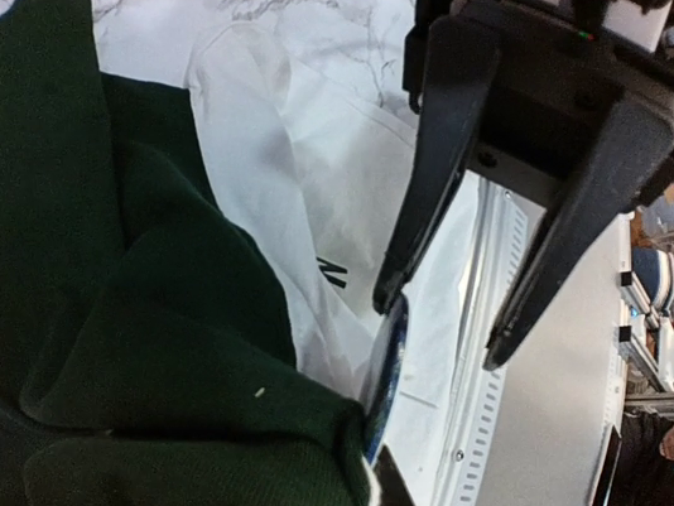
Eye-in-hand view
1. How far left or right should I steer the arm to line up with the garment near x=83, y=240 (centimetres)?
11.6 cm left.
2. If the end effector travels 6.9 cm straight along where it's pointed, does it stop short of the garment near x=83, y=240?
Yes.
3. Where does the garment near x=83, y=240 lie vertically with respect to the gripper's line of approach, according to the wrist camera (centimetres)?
1.6 cm up.
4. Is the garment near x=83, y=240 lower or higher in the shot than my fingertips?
Higher.
